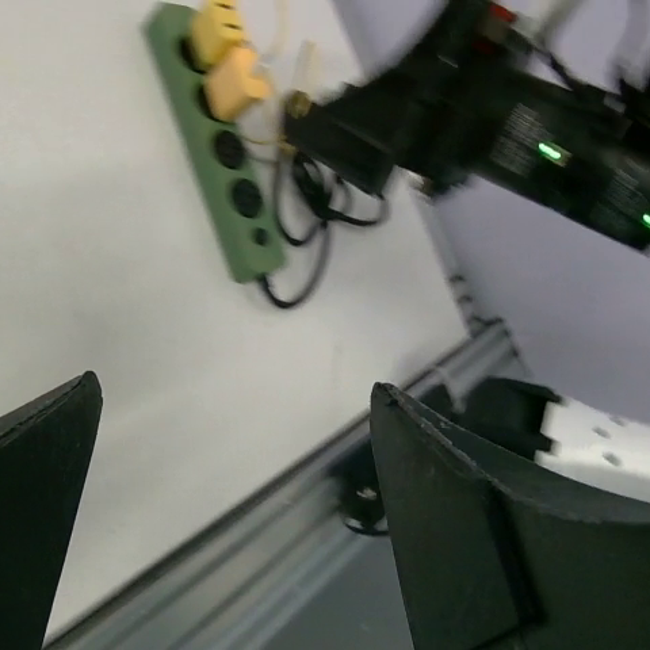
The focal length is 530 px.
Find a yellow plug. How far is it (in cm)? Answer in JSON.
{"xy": [217, 26], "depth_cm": 41.8}
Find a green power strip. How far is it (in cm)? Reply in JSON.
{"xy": [247, 229], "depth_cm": 44.8}
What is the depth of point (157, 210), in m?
0.434
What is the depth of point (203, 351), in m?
0.430
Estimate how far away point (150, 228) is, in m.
0.427
